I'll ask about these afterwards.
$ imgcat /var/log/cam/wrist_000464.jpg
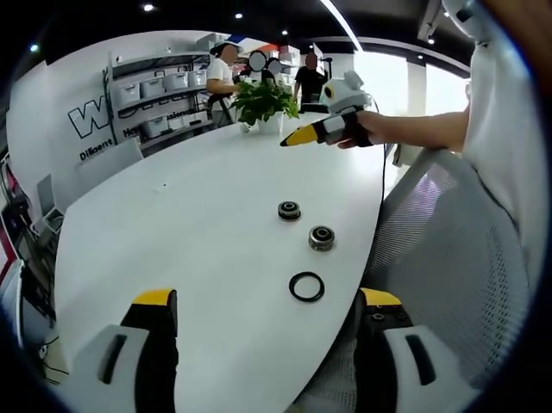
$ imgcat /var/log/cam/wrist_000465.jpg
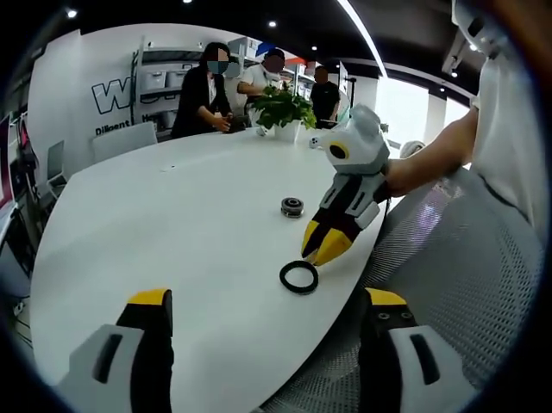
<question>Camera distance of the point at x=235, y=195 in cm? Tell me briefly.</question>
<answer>I'd estimate 37.5 centimeters.</answer>
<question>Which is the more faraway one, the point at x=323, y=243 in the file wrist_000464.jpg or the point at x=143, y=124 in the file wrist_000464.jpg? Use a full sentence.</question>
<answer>The point at x=143, y=124 in the file wrist_000464.jpg is further away.</answer>
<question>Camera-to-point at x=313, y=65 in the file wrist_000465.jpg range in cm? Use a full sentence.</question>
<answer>The point at x=313, y=65 in the file wrist_000465.jpg sits about 354.8 centimeters away.</answer>
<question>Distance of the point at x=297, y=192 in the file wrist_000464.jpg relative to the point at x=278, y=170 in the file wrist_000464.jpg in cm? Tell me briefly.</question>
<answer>My estimate is 13.7 centimeters.</answer>
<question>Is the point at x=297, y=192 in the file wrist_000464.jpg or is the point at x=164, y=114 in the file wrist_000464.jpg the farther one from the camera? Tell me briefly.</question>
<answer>The point at x=164, y=114 in the file wrist_000464.jpg, by depth.</answer>
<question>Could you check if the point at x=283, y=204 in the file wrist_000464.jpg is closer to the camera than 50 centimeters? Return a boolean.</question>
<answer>True</answer>
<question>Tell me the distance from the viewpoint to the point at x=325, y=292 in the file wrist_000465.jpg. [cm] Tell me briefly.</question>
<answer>Looks like 19.2 centimeters.</answer>
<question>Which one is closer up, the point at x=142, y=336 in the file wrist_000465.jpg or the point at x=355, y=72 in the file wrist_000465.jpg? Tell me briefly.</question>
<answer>The point at x=142, y=336 in the file wrist_000465.jpg, it seems.</answer>
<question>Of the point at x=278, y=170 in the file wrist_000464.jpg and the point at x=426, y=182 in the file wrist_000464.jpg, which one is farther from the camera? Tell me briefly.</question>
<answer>It's the point at x=278, y=170 in the file wrist_000464.jpg.</answer>
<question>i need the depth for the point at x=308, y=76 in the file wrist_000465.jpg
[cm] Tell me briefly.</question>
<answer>That's 338.4 centimeters.</answer>
